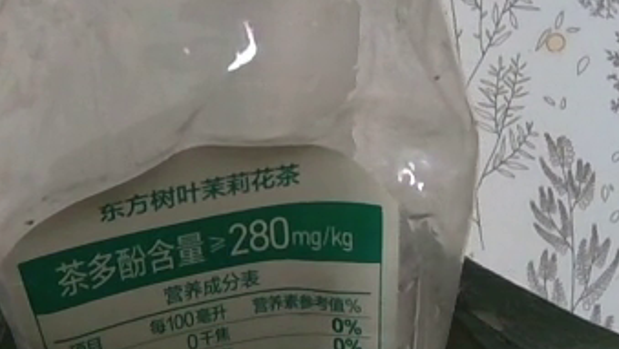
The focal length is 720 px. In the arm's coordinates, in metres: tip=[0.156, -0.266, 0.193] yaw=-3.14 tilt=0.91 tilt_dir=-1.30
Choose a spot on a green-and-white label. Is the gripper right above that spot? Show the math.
Green-and-white label: at (214, 296)
Going straight down, the gripper lands at: (380, 165)
Offset right in the picture: about 0.019 m, ignoring height (the point only appears left of the landing spot because of the viewpoint)
Offset up in the picture: about -0.001 m
Picture right, in the arm's axes = (cos(yaw), sin(yaw)) = (cos(-3.14), sin(-3.14)) = (-1.000, -0.002)
Picture up, in the arm's axes = (-sin(yaw), cos(yaw)) = (0.002, -1.000)
Move = offset right * picture right + offset up * picture up = 0.019 * (-1.000, -0.002) + (-0.001) * (0.002, -1.000) = (-0.019, 0.001) m
Goal = tip + move = (0.156, -0.266) + (-0.019, 0.001) = (0.137, -0.265) m
Distance to move = sqrt((-0.019)^2 + 0.001^2) = 0.019 m
Lined up (within 0.02 m)? 0.019 < 0.02, so yes
